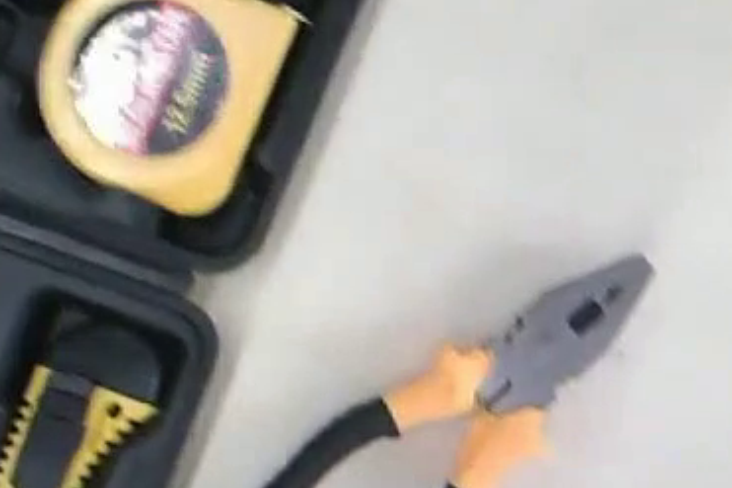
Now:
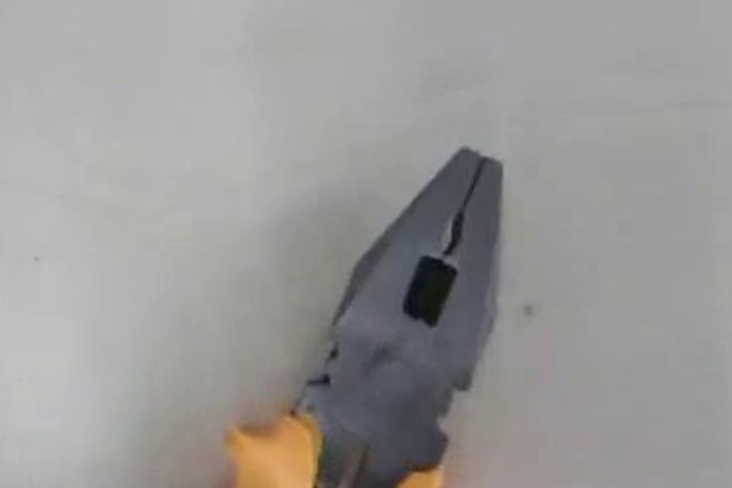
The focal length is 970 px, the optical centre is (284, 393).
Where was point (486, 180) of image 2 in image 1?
[643, 275]
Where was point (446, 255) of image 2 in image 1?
[602, 304]
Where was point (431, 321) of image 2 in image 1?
[578, 333]
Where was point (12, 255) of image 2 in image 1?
[365, 193]
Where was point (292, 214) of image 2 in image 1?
[523, 242]
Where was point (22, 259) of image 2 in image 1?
[369, 198]
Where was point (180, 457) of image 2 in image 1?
[401, 345]
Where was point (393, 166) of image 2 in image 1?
[588, 242]
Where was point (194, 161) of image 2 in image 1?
[485, 189]
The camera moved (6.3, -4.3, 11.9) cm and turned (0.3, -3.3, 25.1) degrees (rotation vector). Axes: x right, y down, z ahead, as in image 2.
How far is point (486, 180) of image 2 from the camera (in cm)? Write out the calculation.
Match in image 1: (643, 275)
Lens distortion: small
With the camera's turn undone = (643, 275) rotated by (-0.3, 3.3, -25.1) degrees = (620, 121)
Shift in x = 620 - 486 = 134 px
Pixels from centre = 620 - 284 = 336 px
Depth = (focal length · move right - pixels from centre · move ahead) / shift = (970 · 6.3 - 336 · 11.9) / 134 = (6111 - 3998.4) / 134 = 2112.6 / 134 = 15.8 cm
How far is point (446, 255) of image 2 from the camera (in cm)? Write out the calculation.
Match in image 1: (602, 304)
Lens distortion: small
With the camera's turn undone = (602, 304) rotated by (-0.3, 3.3, -25.1) degrees = (594, 166)
Shift in x = 594 - 446 = 148 px
Pixels from centre = 594 - 284 = 310 px
Depth = (focal length · move right - pixels from centre · move ahead) / shift = (970 · 6.3 - 310 · 11.9) / 148 = (6111 - 3689) / 148 = 2422 / 148 = 16.4 cm
